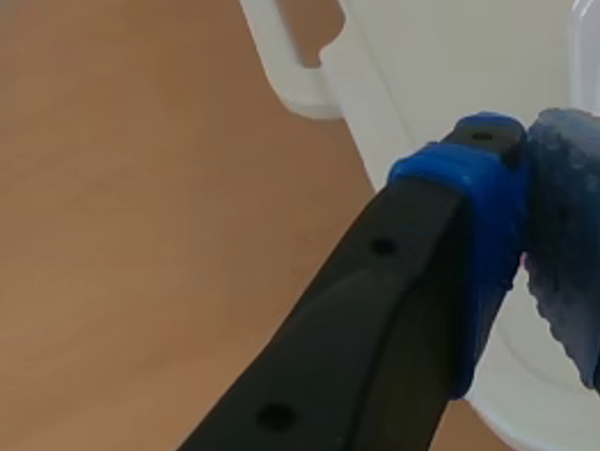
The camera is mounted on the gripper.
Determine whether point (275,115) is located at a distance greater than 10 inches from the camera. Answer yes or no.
yes
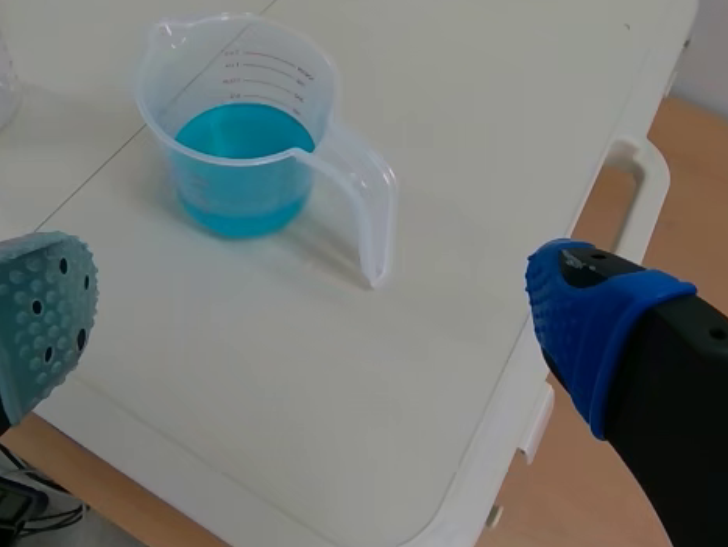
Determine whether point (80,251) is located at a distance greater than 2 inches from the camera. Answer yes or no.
yes
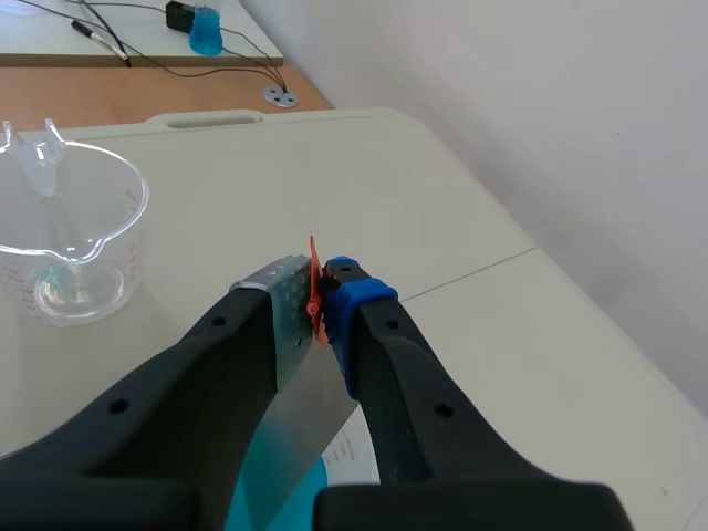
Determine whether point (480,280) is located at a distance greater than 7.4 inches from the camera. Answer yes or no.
yes
